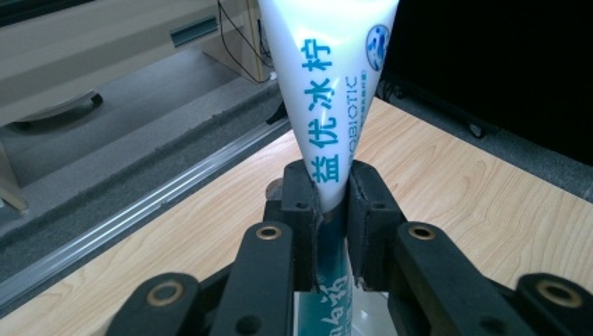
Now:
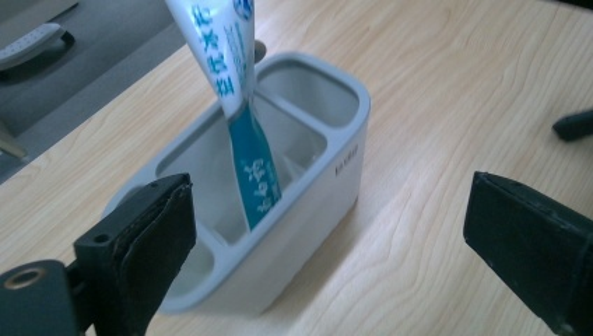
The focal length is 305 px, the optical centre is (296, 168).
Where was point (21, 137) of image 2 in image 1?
[26, 189]
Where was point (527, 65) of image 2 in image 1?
[542, 249]
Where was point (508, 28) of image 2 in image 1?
[521, 207]
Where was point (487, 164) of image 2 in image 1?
out of view
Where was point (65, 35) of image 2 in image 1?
[95, 97]
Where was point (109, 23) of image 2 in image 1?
[138, 90]
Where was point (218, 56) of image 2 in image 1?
moved
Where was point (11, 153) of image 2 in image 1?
[13, 205]
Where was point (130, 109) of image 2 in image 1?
[170, 234]
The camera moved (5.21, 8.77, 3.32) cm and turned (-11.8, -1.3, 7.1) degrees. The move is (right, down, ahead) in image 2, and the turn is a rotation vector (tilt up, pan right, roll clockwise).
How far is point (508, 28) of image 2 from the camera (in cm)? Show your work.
Match in image 1: (521, 207)
Lens distortion: small
With the camera's turn undone = (521, 207) rotated by (11.8, 1.3, -7.1) degrees = (532, 115)
Parallax in y = 115 - 28 = 87 px
Pixels from centre = 115 - 168 = -53 px
Depth = (focal length · move down - pixels from centre · move ahead) / parallax = (305 · 8.77 - (-53) · 3.32) / 87 = (2674.85 - (-175.96)) / 87 = 2850.81 / 87 = 32.8 cm
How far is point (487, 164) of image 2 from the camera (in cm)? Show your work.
Match in image 1: out of view, so can't triangulate
Depth ≈ 25.2 cm
